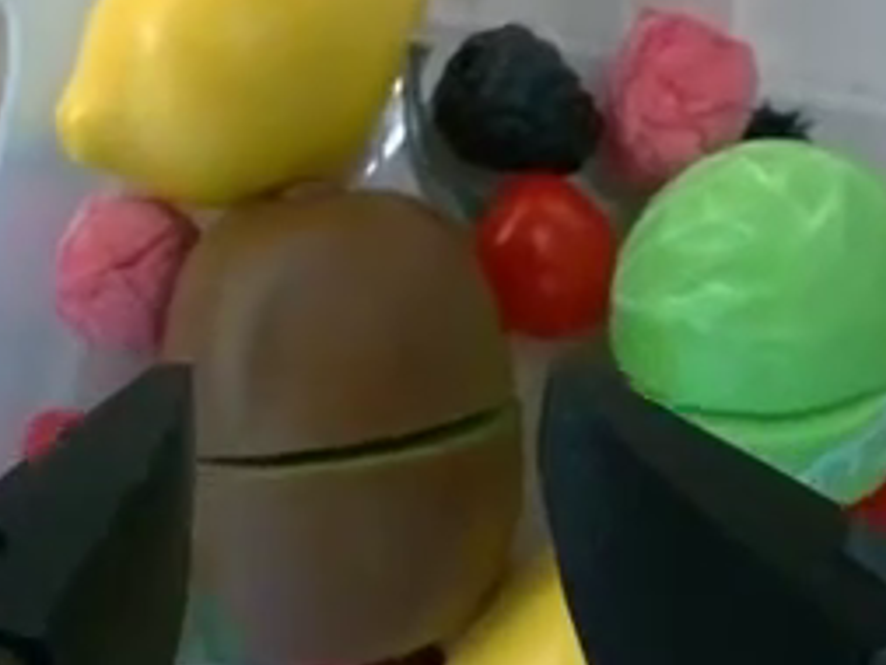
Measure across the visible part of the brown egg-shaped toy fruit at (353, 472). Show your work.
Physical span ≈ 6.3 cm
Opposite edges: (317, 199), (379, 660)
Span in pixels = √((379 − 317)² + (660 − 199)²) = 465 px
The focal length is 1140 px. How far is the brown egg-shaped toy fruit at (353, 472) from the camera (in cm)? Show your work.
Distance from the camera = focal length × physical span / span in pixels = 1140 × 6.3 / 465 = 15.4 cm
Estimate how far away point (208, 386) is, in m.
0.145
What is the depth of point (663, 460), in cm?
8.3
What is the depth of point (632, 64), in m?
0.178
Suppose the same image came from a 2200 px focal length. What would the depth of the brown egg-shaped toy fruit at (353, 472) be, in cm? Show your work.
Distance from the camera = focal length × physical span / span in pixels = 2200 × 6.3 / 465 = 29.8 cm
